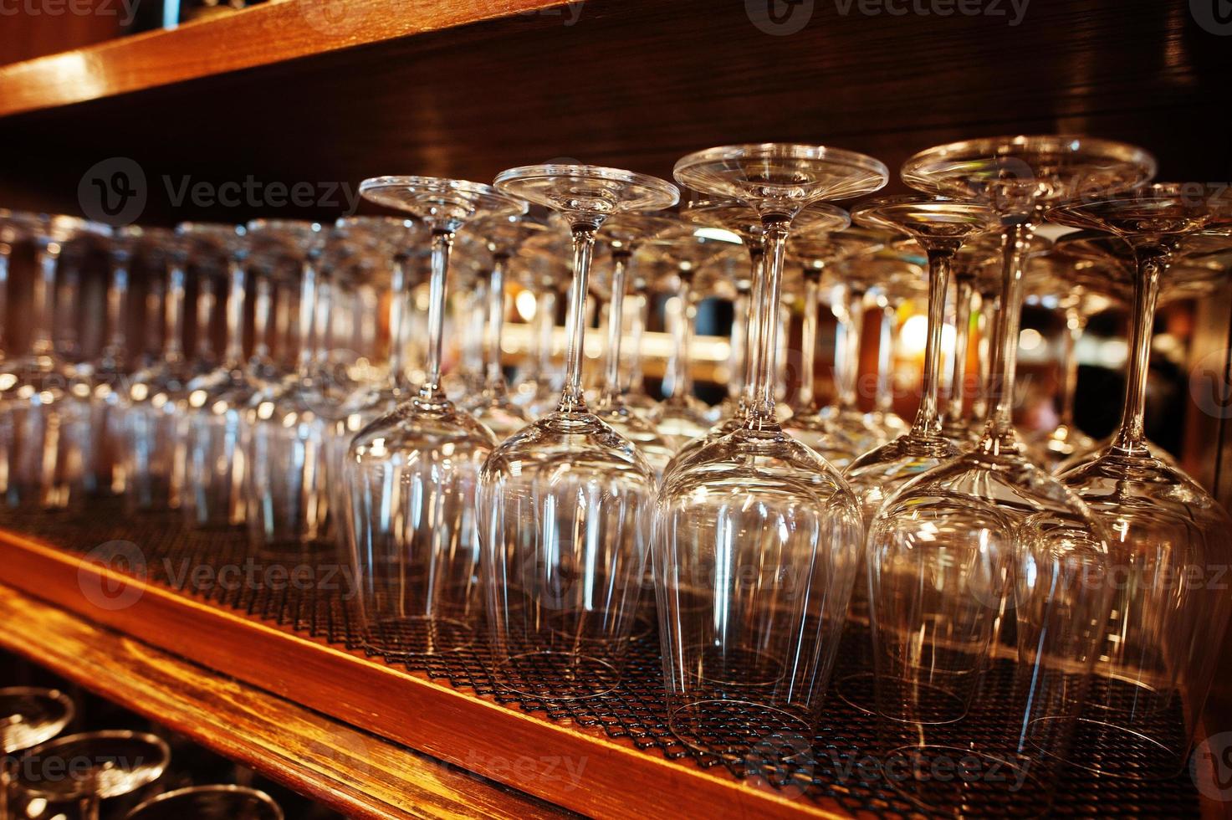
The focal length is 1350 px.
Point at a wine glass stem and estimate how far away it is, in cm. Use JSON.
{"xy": [1008, 330], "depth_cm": 42.5}
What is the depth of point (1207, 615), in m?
0.44
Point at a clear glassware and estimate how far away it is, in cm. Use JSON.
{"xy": [991, 541], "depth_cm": 41.0}
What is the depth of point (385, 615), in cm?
52.2
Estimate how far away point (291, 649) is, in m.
0.51
